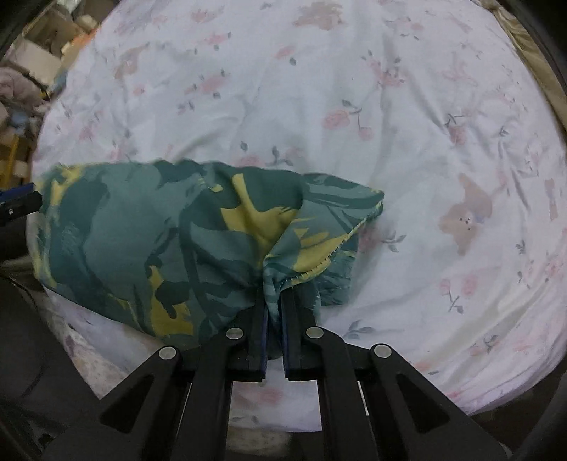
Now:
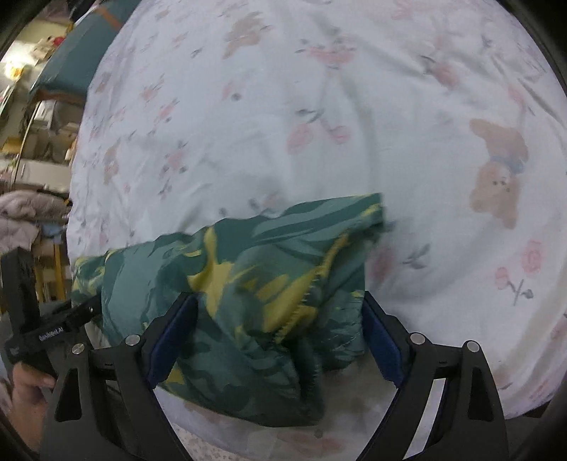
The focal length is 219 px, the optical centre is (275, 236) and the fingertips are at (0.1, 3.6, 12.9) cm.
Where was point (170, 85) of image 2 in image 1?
[228, 20]
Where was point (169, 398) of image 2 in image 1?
[105, 319]
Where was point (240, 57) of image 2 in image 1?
[309, 32]
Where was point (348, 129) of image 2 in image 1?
[373, 132]
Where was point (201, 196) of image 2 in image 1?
[225, 125]
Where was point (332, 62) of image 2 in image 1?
[381, 80]
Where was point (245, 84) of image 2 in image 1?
[304, 55]
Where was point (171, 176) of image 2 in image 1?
[198, 96]
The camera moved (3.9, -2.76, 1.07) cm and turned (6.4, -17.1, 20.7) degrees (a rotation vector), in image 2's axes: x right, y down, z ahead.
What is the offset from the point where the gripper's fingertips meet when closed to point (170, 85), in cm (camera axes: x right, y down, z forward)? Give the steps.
Match in image 1: (228, 20)
Lens distortion: too large to triangulate
Depth by eye ≈ 18.9 cm
Right of the camera ≈ -12.3 cm
Down from the camera ≈ -17.6 cm
Offset = (right, down, depth) − fingertips = (-12.3, -17.6, 18.9) − (0.1, 3.6, 12.9) = (-12.4, -21.2, 6.0) cm
Is that point where the fingertips would close? no
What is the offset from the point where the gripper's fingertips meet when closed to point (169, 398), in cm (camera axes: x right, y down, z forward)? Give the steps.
Match in image 1: (105, 319)
Lens distortion: large, but it mostly cancels out here
With the camera's turn undone = (105, 319) rotated by (-6.4, 17.1, -20.7) degrees = (223, 374)
Disparity in x = 223 − 169 = 54 px
Pixels from centre = 223 − 275 = -52 px
Depth = (focal length × move right − pixels from centre × move ahead) ÷ disparity = (219 × 3.9 − (-52) × 1.07) ÷ 54 = (854.1 − (-55.64)) ÷ 54 = 909.74 ÷ 54 = 16.8 cm
Right of the camera ≈ -11.6 cm
Down from the camera ≈ 17.7 cm
Offset = (right, down, depth) − fingertips = (-11.6, 17.7, 16.8) − (0.1, 3.6, 12.9) = (-11.7, 14.1, 3.9) cm
Is that point where the fingertips would close? no
